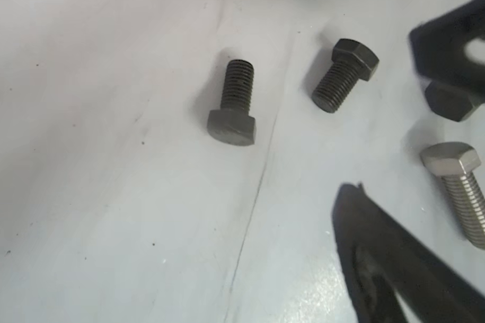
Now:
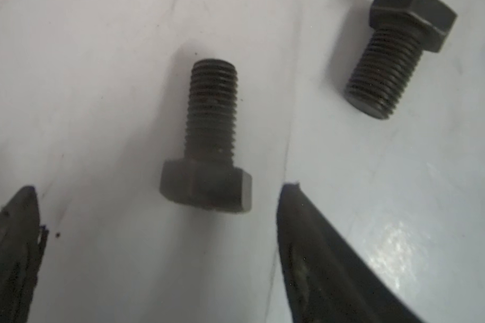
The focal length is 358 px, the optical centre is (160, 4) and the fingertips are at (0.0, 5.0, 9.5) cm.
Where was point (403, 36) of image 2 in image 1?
[349, 67]
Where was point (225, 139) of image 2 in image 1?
[246, 103]
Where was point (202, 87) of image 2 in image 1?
[234, 74]
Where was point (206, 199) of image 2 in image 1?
[236, 130]
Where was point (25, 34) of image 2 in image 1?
[131, 25]
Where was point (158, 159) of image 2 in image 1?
[205, 109]
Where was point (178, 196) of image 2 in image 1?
[217, 129]
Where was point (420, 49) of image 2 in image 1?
[357, 77]
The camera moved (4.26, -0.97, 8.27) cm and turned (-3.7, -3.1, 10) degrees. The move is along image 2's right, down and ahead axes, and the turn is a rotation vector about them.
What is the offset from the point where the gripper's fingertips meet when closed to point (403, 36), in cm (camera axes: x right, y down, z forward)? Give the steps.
Match in image 1: (349, 67)
Lens distortion: small, but non-square pixels can throw off triangulation
Estimated depth ≈ 11.5 cm
Right of the camera = (x - centre x) · depth / focal length = (403 - 160) · 11.5 / 358 = 7.8 cm
Down from the camera = (y - centre y) · depth / focal length = (36 - 4) · 11.5 / 358 = 1.0 cm
Offset = (right, down, depth) - fingertips = (7.8, 1.0, 11.5) - (0.0, 5.0, 9.5) = (7.8, -4.0, 2.0) cm
Would closing now pinch that exact spot? no
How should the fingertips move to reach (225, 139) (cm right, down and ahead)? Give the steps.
Match in image 1: (246, 103)
Lens distortion: small
Without the rotation = (246, 103) rotated by (3.7, 3.1, -10) degrees = (279, 62)
Parallax in y = 62 - 139 = -77 px
Pixels from centre = 62 - 4 = 58 px
Depth = (focal length · move down - pixels from centre · move ahead) / parallax = (358 · (-0.97) - 58 · 8.27) / (-77) = (-347.26 - 479.66) / (-77) = -826.92 / (-77) = 10.7 cm
Right of the camera ≈ 1.9 cm
Down from the camera ≈ 3.8 cm
Offset = (right, down, depth) - fingertips = (1.9, 3.8, 10.7) - (0.0, 5.0, 9.5) = (1.9, -1.2, 1.2) cm
Would closing now pinch that exact spot? no
